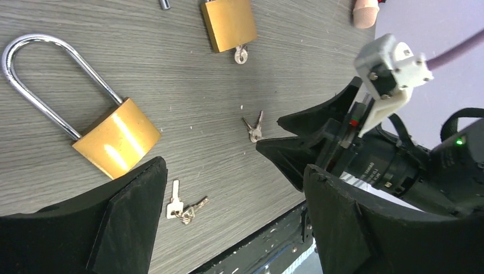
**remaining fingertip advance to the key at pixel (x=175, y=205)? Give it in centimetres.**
3.1 cm.

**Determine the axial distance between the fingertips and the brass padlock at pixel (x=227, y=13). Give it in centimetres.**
18.6 cm.

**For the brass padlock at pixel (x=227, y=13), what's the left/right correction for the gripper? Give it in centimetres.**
Left 1.2 cm.

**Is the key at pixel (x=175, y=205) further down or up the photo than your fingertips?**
Down.

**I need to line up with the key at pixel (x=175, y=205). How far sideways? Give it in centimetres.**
Left 6.7 cm.

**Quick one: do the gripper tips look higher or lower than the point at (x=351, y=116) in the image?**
Lower.

